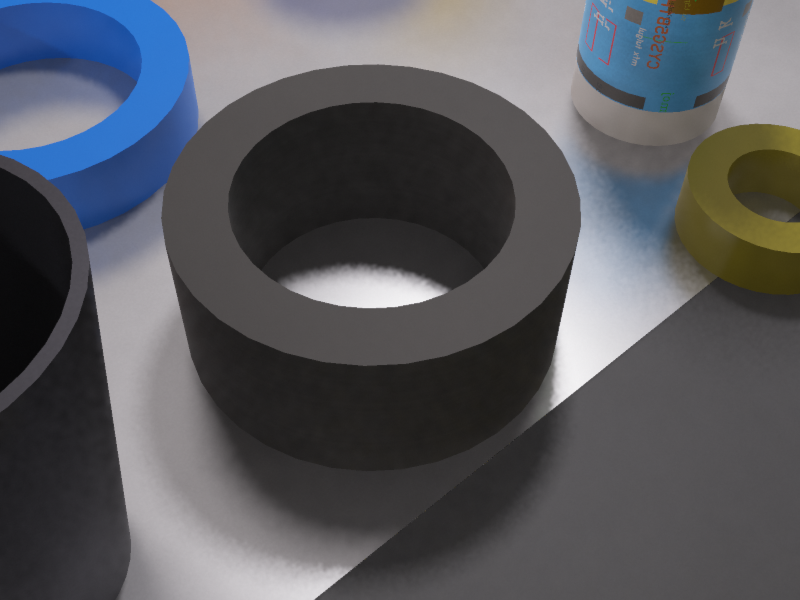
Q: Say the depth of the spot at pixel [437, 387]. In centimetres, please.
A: 25.9 cm
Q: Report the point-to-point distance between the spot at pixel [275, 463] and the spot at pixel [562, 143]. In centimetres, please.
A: 15.5 cm
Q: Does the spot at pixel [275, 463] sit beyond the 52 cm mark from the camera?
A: no
